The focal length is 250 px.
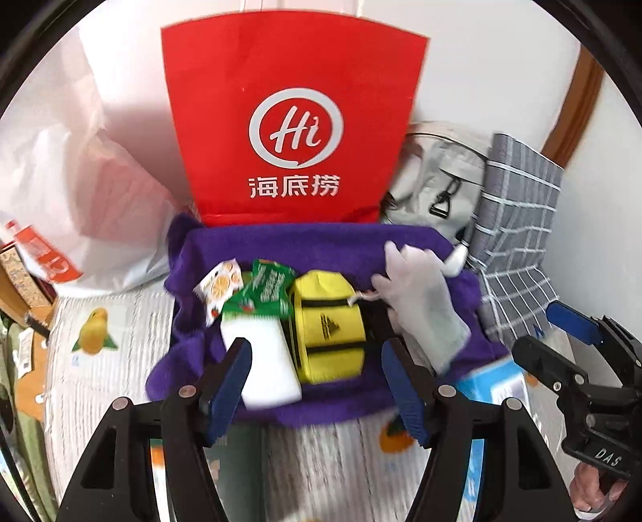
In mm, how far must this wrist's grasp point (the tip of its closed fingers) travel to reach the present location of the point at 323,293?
123

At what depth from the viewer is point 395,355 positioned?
0.097 meters

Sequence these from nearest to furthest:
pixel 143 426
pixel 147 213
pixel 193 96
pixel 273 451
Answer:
pixel 143 426 → pixel 193 96 → pixel 273 451 → pixel 147 213

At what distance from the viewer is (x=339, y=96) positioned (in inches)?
6.68

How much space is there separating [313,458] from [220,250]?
0.248 m

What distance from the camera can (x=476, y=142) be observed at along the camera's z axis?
23.2 cm

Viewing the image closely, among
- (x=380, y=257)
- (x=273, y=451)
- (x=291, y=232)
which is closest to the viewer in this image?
(x=273, y=451)

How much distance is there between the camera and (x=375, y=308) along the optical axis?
264 millimetres

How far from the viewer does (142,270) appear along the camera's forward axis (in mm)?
232

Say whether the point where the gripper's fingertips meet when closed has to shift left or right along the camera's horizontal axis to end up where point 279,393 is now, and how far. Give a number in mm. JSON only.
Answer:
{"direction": "left", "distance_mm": 31}

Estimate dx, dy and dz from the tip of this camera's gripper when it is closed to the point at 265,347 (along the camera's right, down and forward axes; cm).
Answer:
(-4.2, 2.1, 6.1)

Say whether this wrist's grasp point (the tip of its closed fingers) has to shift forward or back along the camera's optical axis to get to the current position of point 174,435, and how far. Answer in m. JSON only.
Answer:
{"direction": "back", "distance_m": 0.079}

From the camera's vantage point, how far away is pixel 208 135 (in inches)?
7.08

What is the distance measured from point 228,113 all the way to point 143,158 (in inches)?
8.02

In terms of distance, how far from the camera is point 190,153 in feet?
0.632

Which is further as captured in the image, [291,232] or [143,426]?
[291,232]

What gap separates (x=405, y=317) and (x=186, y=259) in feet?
0.806

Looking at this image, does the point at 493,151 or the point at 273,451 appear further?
the point at 493,151

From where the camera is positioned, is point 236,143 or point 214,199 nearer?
point 236,143

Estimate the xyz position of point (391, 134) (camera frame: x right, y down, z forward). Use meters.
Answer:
(0.074, -0.145, 0.209)

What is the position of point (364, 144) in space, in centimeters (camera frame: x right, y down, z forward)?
(4.8, -13.4, 21.7)

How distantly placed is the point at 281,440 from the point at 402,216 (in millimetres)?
327

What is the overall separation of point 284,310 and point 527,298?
1.297 feet

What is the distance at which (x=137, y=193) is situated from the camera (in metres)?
0.191

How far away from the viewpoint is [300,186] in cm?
24.9

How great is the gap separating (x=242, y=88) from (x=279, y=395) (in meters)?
0.256

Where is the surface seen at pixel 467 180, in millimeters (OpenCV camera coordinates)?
(200, -131, 266)
